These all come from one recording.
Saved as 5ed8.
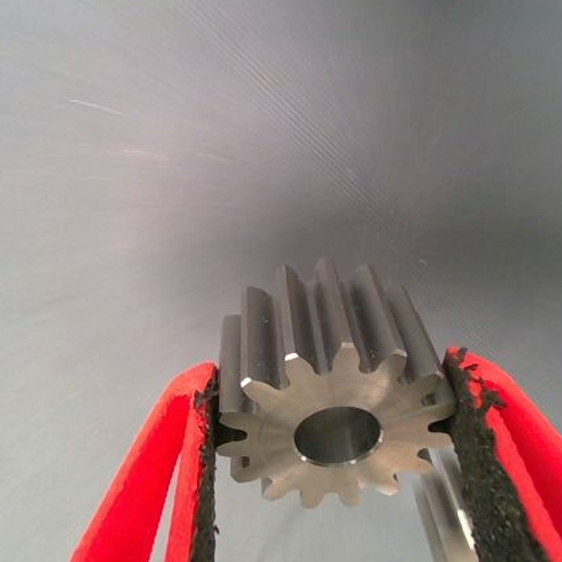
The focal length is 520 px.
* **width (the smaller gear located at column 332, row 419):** 1.5 in
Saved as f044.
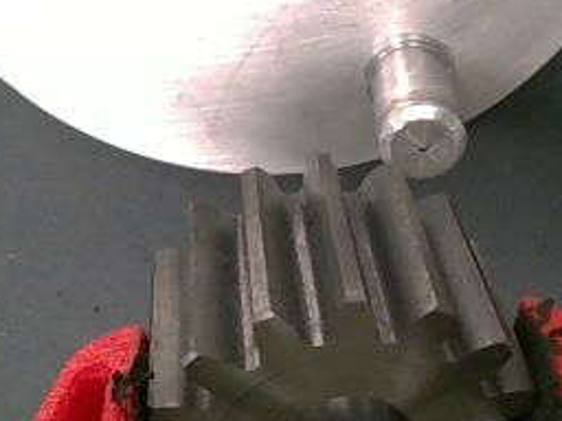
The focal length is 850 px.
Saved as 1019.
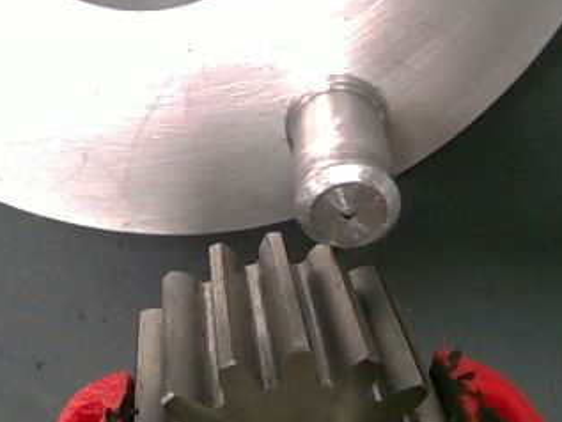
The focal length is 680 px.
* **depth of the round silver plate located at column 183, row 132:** 4.6 in
